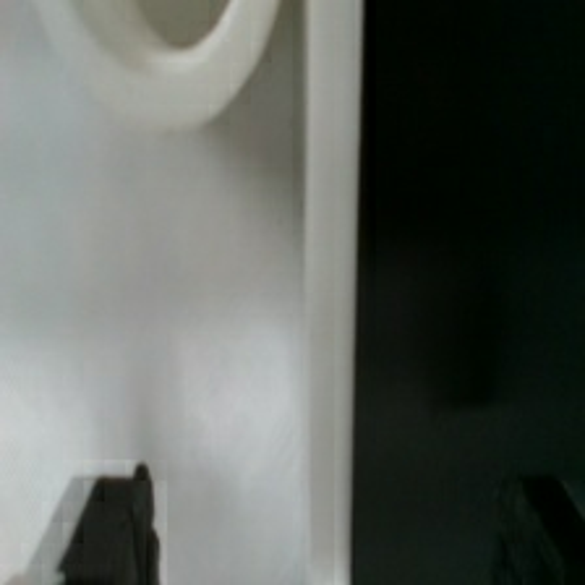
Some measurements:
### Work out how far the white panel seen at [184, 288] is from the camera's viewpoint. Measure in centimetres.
Around 8.9 cm

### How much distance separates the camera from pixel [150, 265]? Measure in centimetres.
Around 8.7 cm

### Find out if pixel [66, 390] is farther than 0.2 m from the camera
No

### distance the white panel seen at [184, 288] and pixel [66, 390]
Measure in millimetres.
Around 30 mm

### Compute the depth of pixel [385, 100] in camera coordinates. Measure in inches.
Around 3.3 in

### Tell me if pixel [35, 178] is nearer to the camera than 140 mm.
Yes

